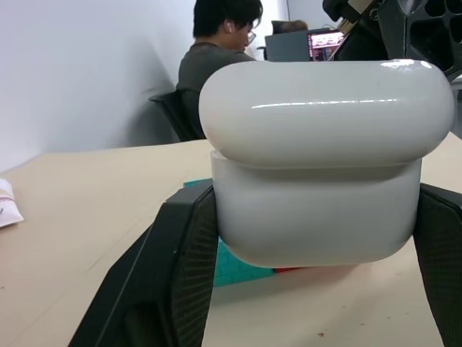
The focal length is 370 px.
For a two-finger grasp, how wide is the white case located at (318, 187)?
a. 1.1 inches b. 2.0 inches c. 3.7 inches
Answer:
b
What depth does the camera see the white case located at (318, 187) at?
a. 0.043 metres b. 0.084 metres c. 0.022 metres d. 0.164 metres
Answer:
b
